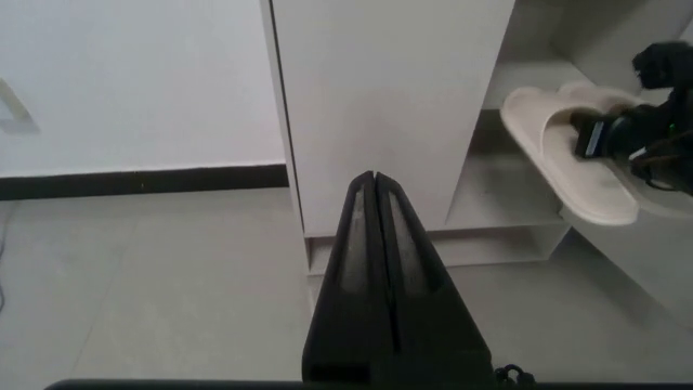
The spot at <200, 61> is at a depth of 26.2 inches.
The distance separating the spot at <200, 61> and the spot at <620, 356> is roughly 39.4 inches.
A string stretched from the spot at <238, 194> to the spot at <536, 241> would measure 28.2 inches.
